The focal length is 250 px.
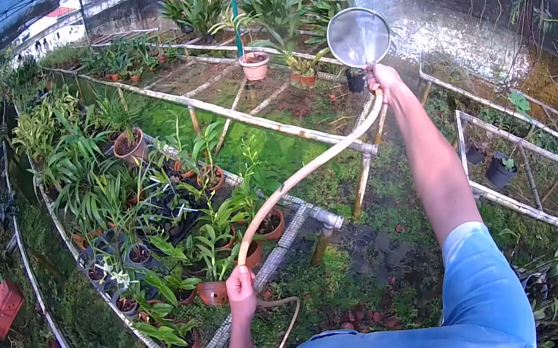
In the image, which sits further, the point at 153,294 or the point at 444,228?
the point at 153,294

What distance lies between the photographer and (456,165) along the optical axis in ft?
1.070

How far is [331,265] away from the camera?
59.54 inches

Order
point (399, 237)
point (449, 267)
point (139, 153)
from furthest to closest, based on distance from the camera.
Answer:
point (399, 237) > point (139, 153) > point (449, 267)

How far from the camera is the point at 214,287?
2.681 ft

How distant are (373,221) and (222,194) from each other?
1115mm

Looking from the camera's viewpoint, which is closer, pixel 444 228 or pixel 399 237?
pixel 444 228

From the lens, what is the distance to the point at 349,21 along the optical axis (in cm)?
61.0

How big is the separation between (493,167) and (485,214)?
82.7cm

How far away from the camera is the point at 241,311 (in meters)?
0.457

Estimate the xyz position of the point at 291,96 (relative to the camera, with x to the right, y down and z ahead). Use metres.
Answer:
(0.139, -0.911, 2.828)

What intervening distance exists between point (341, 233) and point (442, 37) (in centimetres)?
306.1

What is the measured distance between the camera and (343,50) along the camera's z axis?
25.59 inches

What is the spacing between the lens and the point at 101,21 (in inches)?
155.68

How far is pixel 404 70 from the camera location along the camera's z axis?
3.088 m

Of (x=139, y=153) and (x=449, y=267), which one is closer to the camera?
(x=449, y=267)

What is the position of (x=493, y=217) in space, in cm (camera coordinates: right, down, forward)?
(189.0, 44.2, 157.4)

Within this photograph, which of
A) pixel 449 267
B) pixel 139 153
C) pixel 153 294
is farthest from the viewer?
pixel 139 153

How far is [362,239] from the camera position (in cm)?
163.1

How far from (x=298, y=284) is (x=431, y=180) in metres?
1.308

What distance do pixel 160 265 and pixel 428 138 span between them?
110.2cm

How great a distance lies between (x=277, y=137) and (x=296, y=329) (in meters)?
1.783

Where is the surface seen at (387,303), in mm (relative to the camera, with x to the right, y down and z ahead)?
(662, 831, 1295)
